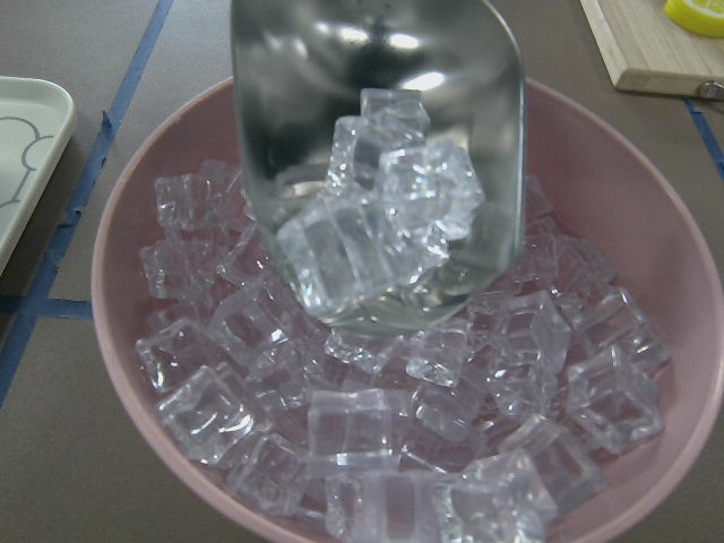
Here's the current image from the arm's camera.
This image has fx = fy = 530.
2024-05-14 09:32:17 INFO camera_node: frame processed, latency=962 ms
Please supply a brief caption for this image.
Scooping clear cubes from a bowl
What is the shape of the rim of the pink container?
Round
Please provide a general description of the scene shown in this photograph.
A metal scoop holds several clear, ice-like cubes above a pink bowl that contains many more of them. The bowl rests on a grey-brown surface marked with strips of blue tape. Parts of a pale tray and a wooden board are visible near the edges of the view.
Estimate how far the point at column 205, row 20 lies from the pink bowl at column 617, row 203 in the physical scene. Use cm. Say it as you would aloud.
thirty-two centimetres
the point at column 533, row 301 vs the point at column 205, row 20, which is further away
the point at column 205, row 20
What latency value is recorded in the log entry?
The recorded latency is 962 ms.
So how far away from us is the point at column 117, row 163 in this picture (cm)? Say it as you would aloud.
thirty-one centimetres
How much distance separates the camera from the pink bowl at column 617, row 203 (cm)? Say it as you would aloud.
twenty-two centimetres
